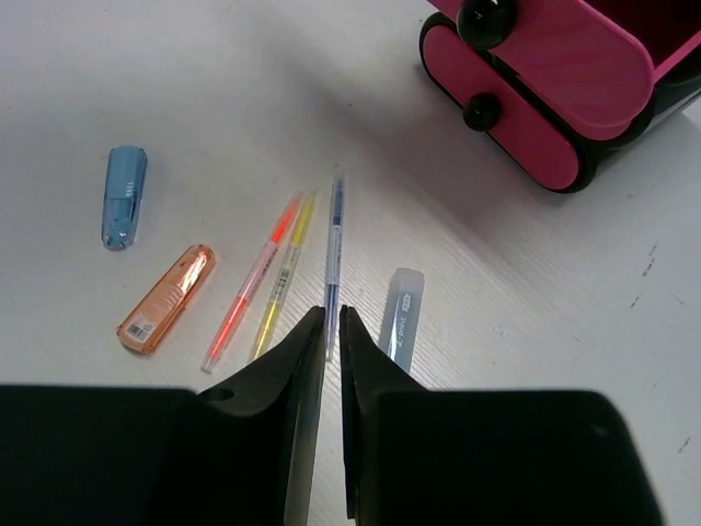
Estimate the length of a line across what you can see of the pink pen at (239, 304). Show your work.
True size: about 15.0 cm
Edge pixels: (204, 371), (299, 194)
Apparent size = sqrt((299 - 204)^2 + (371 - 194)^2) = 201 px
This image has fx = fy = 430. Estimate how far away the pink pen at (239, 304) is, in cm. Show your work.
Distance = focal length * true size / apparent size = 430 * 15.0 / 201 = 32.1 cm
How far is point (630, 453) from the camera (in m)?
0.032
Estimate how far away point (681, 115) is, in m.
0.417
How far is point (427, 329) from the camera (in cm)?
31.1
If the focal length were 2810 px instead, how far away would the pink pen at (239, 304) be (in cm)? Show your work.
Distance = focal length * true size / apparent size = 2810 * 15.0 / 201 = 209.7 cm
